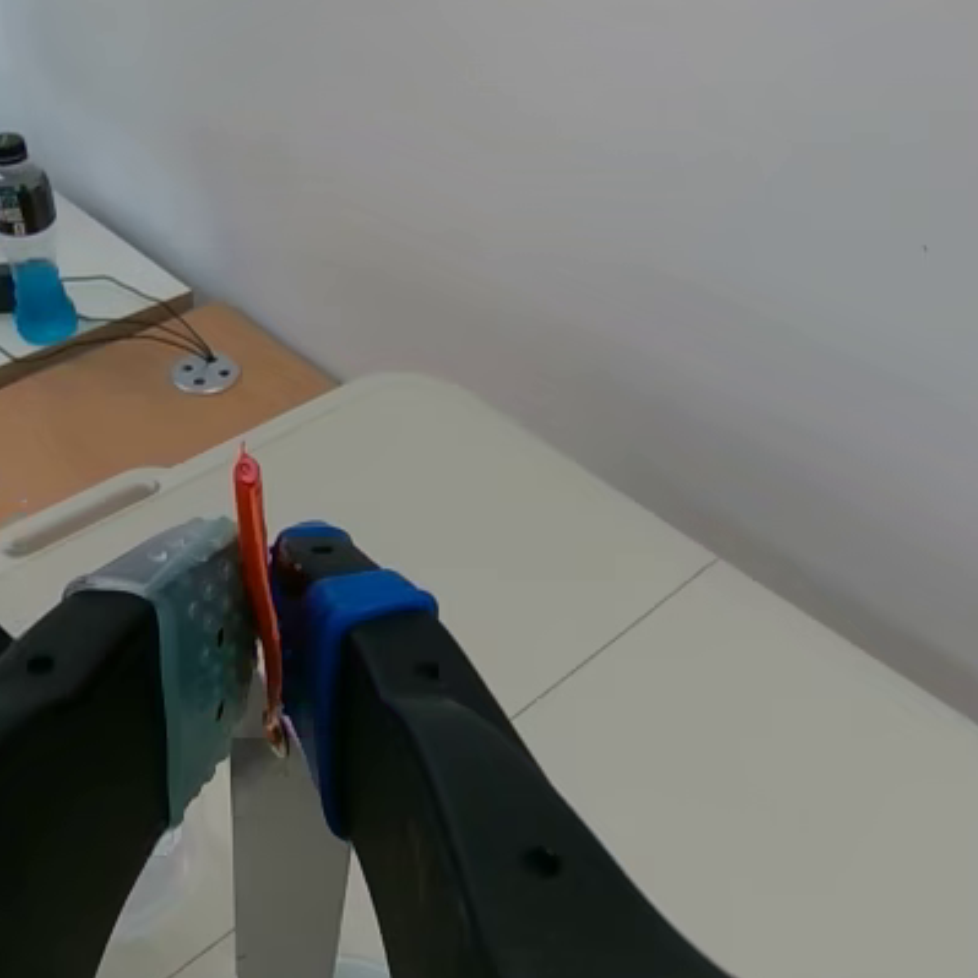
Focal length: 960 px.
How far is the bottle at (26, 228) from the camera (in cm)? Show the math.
Actual span ≈ 22.8 cm
Edge pixels: (2, 136), (56, 342)
Span in pixels = √((56 - 2)² + (342 - 136)²) = 213 px
Depth = focal length × actual span / span in pixels = 960 × 22.8 / 213 = 102.8 cm
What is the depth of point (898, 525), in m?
0.627
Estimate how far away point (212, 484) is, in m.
0.605
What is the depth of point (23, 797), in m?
0.078
